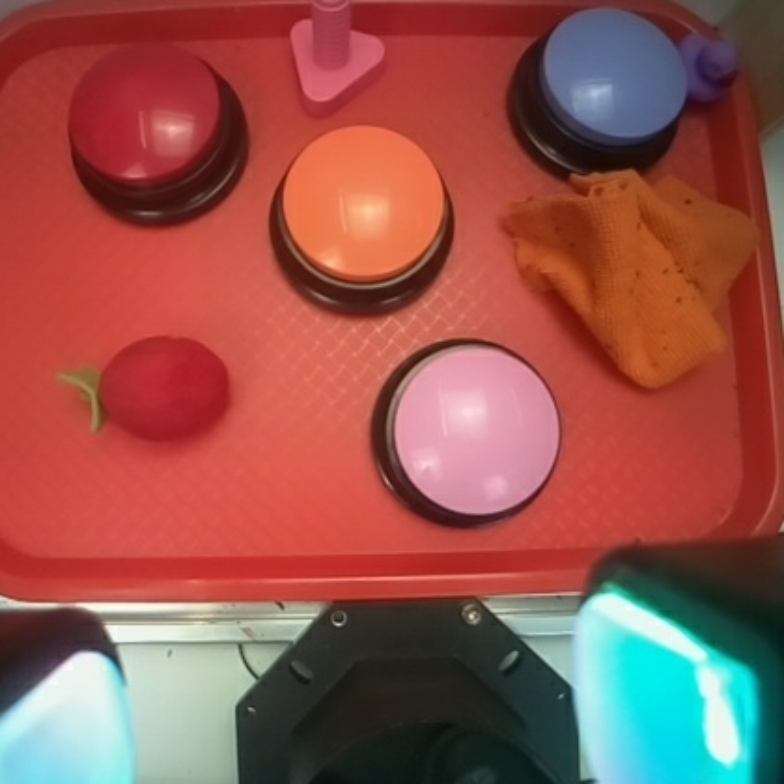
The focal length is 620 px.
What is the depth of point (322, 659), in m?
0.271
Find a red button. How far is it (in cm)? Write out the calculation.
Pixel: (157, 127)
Endpoints: (70, 116), (223, 116)
Apparent size = 223 - 70 = 153 px
Physical size ≈ 7.3 cm
Distance from the camera = focal length × physical size / apparent size = 620 × 7.3 / 153 = 29.6 cm
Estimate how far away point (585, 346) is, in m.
0.302
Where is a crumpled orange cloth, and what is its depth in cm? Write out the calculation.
Pixel: (635, 266)
Endpoints: (572, 188), (725, 333)
Apparent size = √((725 - 572)² + (333 - 188)²) = 211 px
Physical size ≈ 9.9 cm
Distance from the camera = focal length × physical size / apparent size = 620 × 9.9 / 211 = 29.1 cm
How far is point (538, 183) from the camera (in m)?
0.307
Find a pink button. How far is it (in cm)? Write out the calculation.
Pixel: (473, 432)
Endpoints: (372, 434), (560, 434)
Apparent size = 560 - 372 = 188 px
Physical size ≈ 8.4 cm
Distance from the camera = focal length × physical size / apparent size = 620 × 8.4 / 188 = 27.7 cm
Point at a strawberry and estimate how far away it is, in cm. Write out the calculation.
Pixel: (161, 389)
Endpoints: (130, 344), (170, 439)
Apparent size = √((170 - 130)² + (439 - 344)²) = 103 px
Physical size ≈ 4.4 cm
Distance from the camera = focal length × physical size / apparent size = 620 × 4.4 / 103 = 26.5 cm
